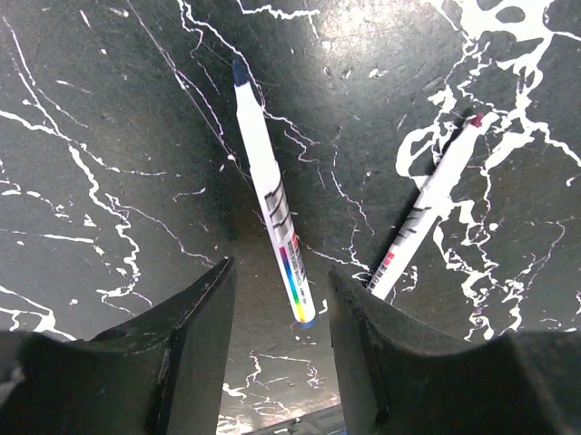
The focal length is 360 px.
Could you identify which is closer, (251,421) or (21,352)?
(21,352)

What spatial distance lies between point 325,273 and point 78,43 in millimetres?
131

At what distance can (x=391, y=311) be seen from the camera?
0.090m

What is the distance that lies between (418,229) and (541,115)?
0.060 metres

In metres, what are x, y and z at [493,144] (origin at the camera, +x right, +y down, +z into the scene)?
(0.080, -0.029, 0.135)

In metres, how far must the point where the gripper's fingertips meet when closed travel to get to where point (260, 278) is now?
0.024

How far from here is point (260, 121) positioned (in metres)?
0.112

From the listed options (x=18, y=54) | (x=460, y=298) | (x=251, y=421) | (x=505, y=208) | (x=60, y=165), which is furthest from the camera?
(x=251, y=421)

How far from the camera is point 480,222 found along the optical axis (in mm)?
164

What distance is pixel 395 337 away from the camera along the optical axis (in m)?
0.067

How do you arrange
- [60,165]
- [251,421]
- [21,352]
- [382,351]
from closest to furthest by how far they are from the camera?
[21,352], [382,351], [60,165], [251,421]

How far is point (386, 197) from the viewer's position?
0.478 ft

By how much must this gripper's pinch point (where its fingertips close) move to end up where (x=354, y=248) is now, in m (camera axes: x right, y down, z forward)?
(0.034, -0.006, 0.015)

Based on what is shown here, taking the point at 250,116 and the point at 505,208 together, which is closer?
the point at 250,116

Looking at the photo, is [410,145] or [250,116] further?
[410,145]

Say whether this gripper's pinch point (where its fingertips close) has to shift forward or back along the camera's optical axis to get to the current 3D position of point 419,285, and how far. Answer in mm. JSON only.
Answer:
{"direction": "forward", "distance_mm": 40}

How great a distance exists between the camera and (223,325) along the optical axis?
120 mm

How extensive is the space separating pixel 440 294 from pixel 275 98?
14.9 centimetres

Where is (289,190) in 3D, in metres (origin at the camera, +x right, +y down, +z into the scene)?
(0.002, -0.011, 0.138)

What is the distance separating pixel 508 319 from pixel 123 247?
0.233m

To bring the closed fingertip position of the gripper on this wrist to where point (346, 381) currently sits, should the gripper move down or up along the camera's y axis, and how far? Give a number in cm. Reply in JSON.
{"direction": "down", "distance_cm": 2.5}

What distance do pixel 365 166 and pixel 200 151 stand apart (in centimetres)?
6.1

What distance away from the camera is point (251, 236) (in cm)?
15.1

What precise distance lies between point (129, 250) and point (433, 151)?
12.7cm

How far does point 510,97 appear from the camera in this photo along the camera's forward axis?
0.123m

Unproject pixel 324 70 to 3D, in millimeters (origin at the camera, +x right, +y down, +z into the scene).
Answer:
(12, -46, 109)

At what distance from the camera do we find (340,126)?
12.2 centimetres
